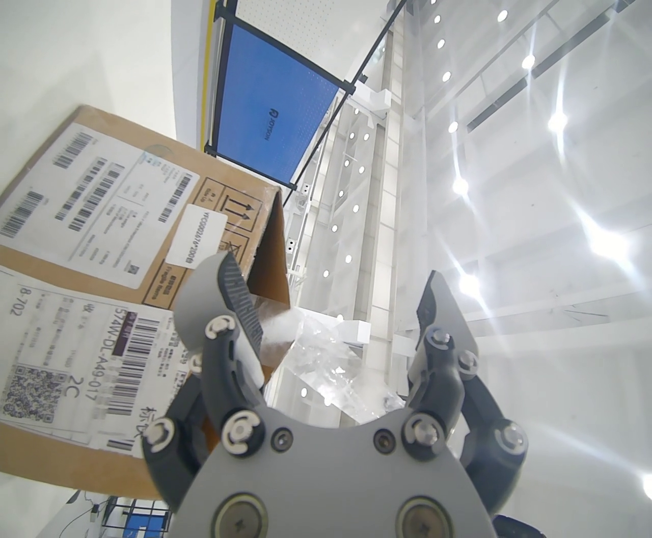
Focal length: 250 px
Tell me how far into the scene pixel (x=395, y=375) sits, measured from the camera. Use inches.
218.5

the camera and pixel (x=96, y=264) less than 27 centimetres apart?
Yep

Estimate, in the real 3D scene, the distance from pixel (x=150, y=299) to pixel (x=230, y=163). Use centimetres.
334.6

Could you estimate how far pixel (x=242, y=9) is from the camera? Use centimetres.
162.0

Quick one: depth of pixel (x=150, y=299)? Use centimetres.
13.7

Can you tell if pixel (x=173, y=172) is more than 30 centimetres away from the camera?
Nope

